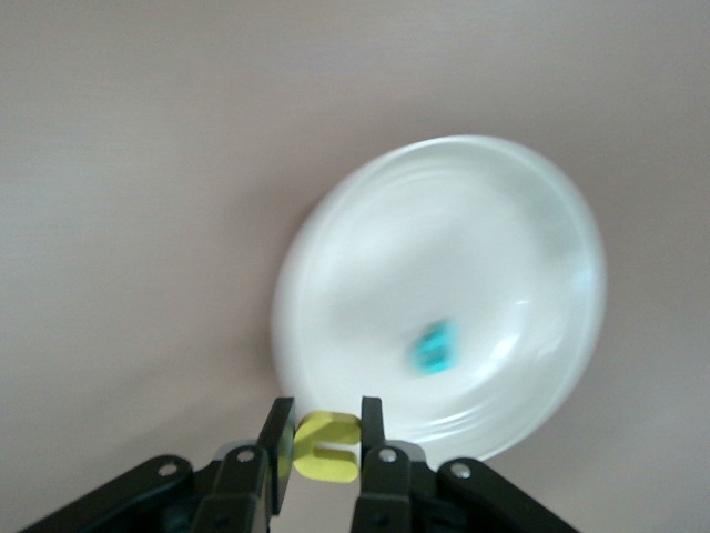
Q: Depth reading at the beige plate near (366, 244), in millimeters?
A: Around 243 millimeters.
Q: depth of point (667, 57)
(Unit: millimeters)
A: Around 281 millimeters.
Q: Depth reading at point (511, 273), in millimeters?
A: Around 271 millimeters.
Q: Along the viewing direction, how far away is point (50, 314), in millimeters?
A: Around 216 millimeters.
Q: In this picture, how far from the camera is point (636, 190), in millimeters?
A: Around 292 millimeters.
Q: Which one is closer to the lens, point (507, 432) or point (237, 68), in this image?
A: Point (237, 68).
Q: What distance is there between the beige plate near (366, 244) and point (636, 190), in millimeters?
A: Around 197 millimeters.
Q: Give the depth of point (646, 116) relative to the camera. (Unit: millimeters)
A: Around 285 millimeters.
